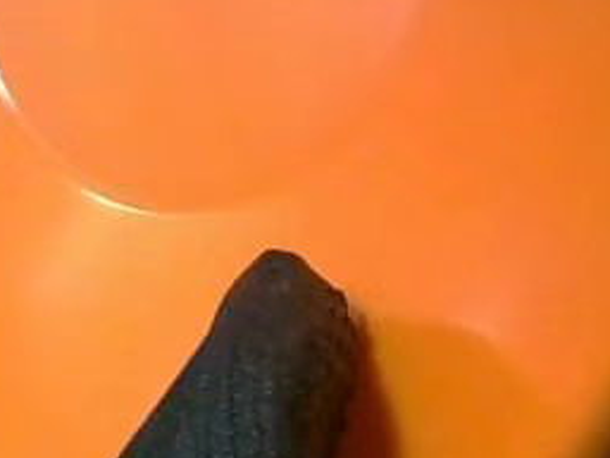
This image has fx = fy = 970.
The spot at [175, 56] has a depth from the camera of 0.15 metres.
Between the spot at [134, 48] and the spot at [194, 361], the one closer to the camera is the spot at [194, 361].
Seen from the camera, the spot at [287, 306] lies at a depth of 0.09 metres.
